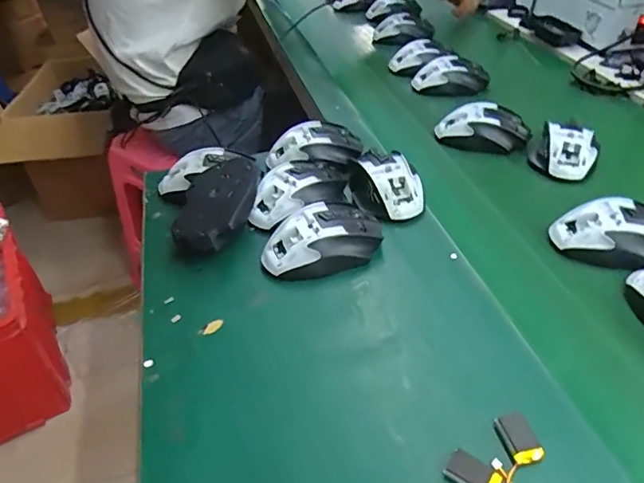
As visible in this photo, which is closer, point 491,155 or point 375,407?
point 375,407

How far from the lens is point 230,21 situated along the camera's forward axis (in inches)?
40.31

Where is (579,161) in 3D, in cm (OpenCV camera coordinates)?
(30.1, -9.4, 57.9)

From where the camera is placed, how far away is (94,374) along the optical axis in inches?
56.73

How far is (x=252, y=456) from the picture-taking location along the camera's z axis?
1.128 feet

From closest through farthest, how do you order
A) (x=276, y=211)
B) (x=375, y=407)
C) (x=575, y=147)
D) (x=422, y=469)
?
1. (x=422, y=469)
2. (x=375, y=407)
3. (x=276, y=211)
4. (x=575, y=147)

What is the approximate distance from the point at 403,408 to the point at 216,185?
0.289 m

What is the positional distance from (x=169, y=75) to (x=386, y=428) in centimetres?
87.3

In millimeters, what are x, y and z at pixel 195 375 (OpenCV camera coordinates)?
(-100, 106, 391)

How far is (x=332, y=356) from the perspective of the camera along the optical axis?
0.394 m

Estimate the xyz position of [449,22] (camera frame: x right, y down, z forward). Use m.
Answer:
(0.275, -0.471, 1.063)

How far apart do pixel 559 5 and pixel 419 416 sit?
88.3 cm

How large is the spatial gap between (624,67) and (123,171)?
3.727ft

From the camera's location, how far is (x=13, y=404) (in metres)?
1.129

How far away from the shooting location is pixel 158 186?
22.93 inches

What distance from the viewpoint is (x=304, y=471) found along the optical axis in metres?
0.337

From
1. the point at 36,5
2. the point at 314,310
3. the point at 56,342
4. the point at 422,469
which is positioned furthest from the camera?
the point at 36,5

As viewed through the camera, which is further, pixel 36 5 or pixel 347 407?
pixel 36 5

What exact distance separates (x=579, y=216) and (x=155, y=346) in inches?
16.33

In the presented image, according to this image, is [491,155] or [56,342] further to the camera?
[56,342]

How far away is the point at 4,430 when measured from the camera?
3.802ft

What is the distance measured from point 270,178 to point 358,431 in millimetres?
287

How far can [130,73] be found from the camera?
1.036 metres
